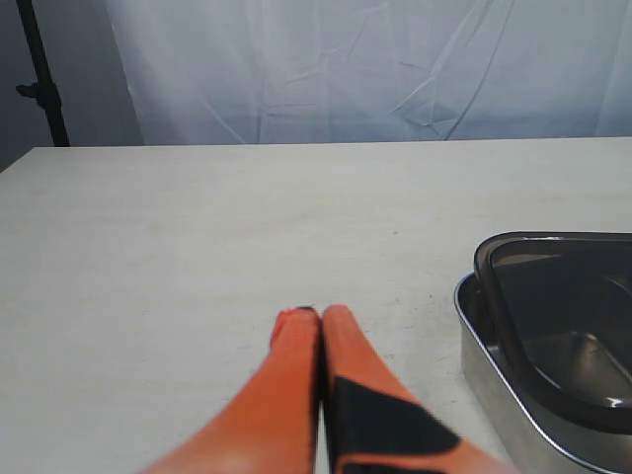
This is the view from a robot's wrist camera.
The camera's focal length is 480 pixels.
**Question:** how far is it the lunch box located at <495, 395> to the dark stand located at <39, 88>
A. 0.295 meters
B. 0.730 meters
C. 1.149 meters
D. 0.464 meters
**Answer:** B.

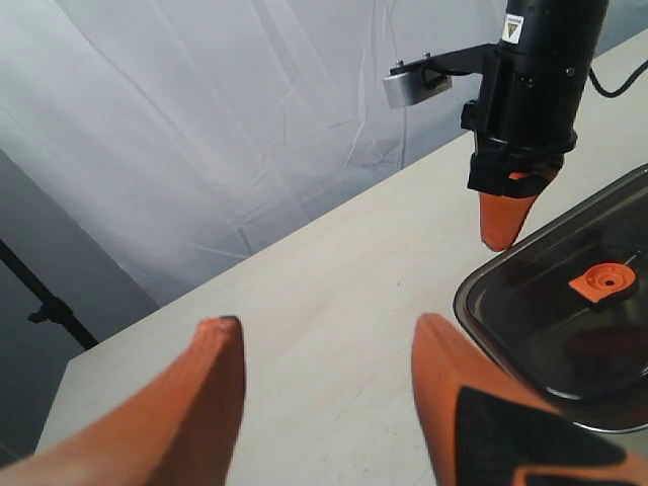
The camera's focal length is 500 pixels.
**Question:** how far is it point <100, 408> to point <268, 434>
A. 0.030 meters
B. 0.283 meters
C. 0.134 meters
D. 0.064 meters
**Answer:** B.

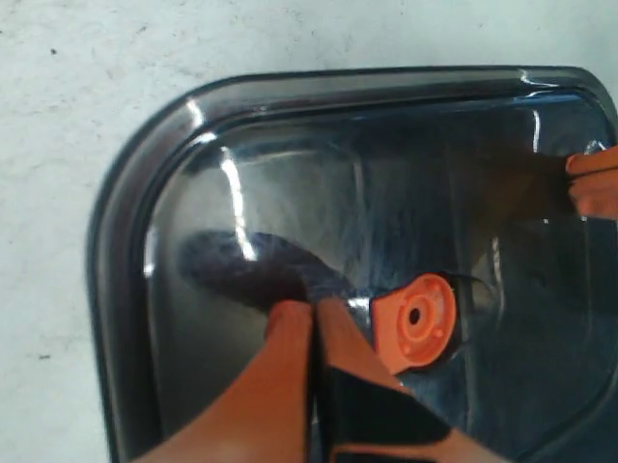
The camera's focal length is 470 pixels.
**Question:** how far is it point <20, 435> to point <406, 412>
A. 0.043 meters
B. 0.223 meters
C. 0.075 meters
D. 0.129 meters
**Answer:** D.

